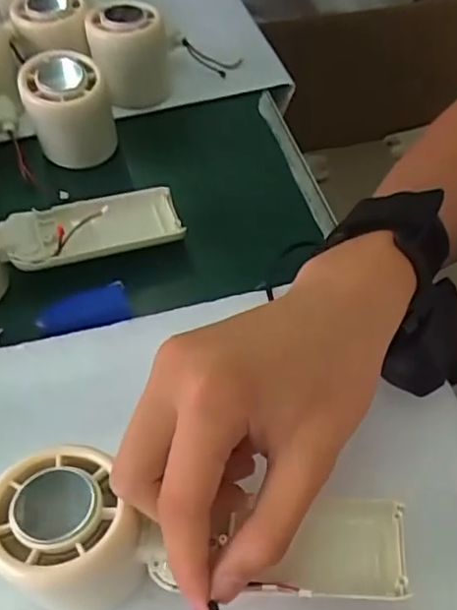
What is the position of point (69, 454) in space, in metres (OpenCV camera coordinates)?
(-0.063, 0.060, 0.236)

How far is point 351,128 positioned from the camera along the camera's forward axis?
2.781 feet

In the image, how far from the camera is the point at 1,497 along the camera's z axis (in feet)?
0.736

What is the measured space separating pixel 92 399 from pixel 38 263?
10.7cm

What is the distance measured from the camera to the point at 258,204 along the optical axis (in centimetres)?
47.0

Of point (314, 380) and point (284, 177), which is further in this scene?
point (284, 177)

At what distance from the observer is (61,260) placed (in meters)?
0.379

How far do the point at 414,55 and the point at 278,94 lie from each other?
0.324 metres

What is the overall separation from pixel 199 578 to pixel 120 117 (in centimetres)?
38.2

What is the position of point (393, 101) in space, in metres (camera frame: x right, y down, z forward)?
(0.222, -0.262, 0.810)

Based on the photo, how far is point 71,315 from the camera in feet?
1.202

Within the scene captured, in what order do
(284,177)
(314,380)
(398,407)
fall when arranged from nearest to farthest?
(314,380) < (398,407) < (284,177)

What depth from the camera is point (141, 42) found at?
475 mm

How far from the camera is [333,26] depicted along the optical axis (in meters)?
0.703

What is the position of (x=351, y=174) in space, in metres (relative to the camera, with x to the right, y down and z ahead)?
(0.179, -0.180, 0.866)

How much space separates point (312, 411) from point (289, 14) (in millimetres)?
808

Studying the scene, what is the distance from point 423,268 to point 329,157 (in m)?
0.619

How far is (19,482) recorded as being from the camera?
0.230 m

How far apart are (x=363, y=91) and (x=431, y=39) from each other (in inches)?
3.88

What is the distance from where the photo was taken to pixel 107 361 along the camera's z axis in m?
0.328

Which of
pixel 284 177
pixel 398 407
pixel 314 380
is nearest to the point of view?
pixel 314 380

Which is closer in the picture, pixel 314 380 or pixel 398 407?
pixel 314 380
